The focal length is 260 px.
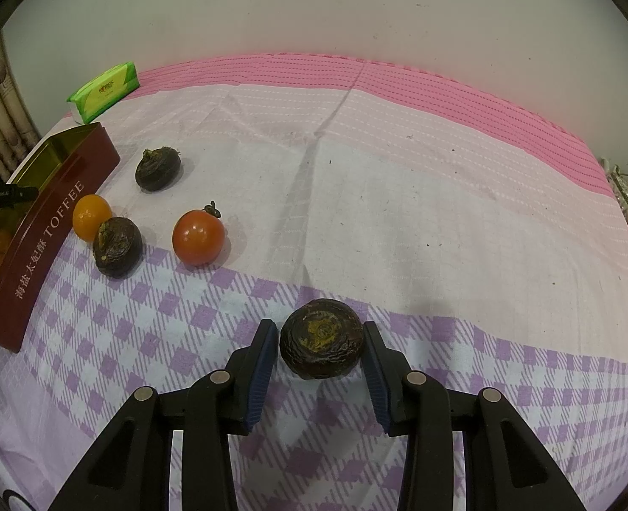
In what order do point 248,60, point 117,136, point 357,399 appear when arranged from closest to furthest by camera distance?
1. point 357,399
2. point 117,136
3. point 248,60

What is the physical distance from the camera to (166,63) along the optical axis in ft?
1.262

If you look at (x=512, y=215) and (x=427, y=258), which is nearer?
(x=427, y=258)

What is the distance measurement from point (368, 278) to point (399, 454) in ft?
0.318

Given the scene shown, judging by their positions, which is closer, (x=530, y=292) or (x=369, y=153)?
(x=530, y=292)

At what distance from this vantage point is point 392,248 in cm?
15.2

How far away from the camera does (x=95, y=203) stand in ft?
0.464

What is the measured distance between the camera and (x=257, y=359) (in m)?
0.087

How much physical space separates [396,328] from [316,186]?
0.106m

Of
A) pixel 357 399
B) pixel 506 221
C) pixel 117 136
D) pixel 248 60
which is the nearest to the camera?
pixel 357 399

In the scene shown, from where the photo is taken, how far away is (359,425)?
0.338 ft

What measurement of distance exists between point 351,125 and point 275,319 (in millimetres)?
185

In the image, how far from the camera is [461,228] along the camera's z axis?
6.35 inches

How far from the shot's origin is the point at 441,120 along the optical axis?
24.1 centimetres

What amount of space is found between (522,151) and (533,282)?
0.199m

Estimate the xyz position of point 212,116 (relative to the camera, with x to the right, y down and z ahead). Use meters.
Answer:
(-0.110, -0.150, 0.238)

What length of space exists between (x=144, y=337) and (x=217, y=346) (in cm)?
4.8

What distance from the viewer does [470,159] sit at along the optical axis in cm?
20.5

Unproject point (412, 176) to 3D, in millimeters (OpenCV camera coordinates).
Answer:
(76, -62, 186)

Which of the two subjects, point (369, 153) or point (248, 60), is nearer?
point (369, 153)

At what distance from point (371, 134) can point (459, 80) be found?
0.279m

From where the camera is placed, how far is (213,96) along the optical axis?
0.267 metres

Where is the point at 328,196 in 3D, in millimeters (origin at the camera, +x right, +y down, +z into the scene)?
(10, -40, 172)
